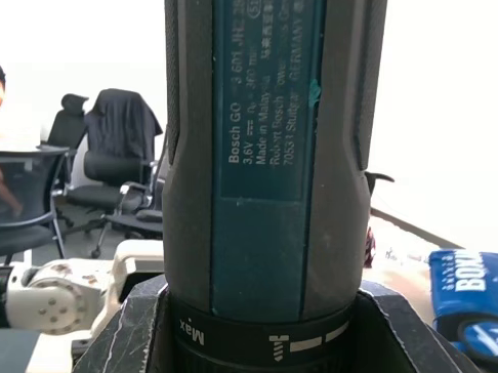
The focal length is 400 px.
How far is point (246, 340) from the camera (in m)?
0.069
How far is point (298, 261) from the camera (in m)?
0.065
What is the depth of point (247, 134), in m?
0.061
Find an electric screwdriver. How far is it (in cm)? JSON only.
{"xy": [273, 76], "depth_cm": 5.9}
